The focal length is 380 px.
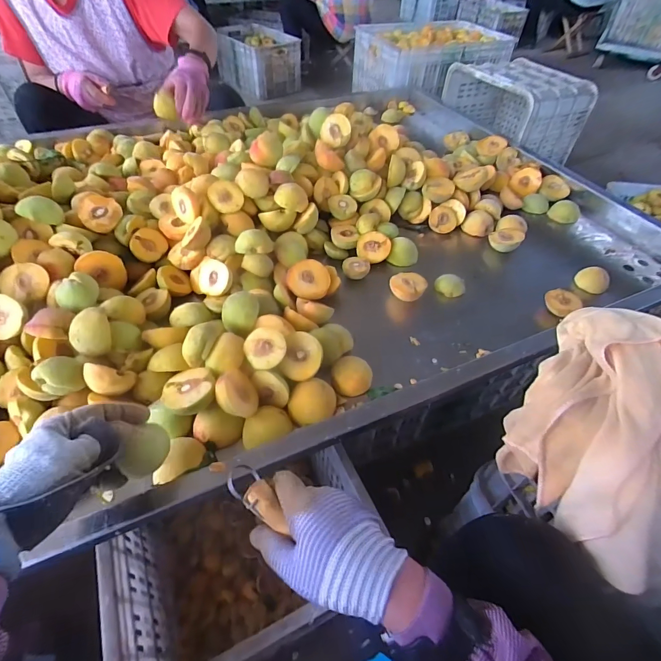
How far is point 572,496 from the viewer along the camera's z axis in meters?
0.37

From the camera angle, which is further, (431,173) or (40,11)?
(40,11)

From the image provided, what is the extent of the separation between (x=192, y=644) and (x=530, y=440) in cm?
62.9

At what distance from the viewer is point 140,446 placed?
1.229 feet

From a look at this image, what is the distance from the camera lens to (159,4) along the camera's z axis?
3.453 ft

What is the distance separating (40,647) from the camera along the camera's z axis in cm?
61.2

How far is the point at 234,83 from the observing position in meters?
2.43

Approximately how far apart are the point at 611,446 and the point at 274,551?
300mm

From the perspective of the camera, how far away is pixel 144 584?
568 millimetres

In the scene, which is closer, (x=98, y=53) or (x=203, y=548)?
(x=203, y=548)

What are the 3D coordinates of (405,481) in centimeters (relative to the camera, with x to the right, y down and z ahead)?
(16.2, 32.7, 82.2)

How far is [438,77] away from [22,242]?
1387mm

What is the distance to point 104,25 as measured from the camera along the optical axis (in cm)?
106.1

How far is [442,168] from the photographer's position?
0.83 metres

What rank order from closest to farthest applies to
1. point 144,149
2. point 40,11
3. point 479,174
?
point 479,174, point 144,149, point 40,11

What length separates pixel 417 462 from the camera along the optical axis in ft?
2.80

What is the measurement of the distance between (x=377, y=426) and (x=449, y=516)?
23.7 cm

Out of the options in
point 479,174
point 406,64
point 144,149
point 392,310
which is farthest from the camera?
point 406,64

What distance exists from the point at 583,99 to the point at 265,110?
94.4 cm

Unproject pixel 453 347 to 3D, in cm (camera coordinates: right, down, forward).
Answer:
(19.6, 2.8, 60.2)

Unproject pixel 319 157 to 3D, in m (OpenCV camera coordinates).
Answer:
(-0.022, -0.351, 0.771)

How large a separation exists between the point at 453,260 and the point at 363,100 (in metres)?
0.73

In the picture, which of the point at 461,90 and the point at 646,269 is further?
the point at 461,90
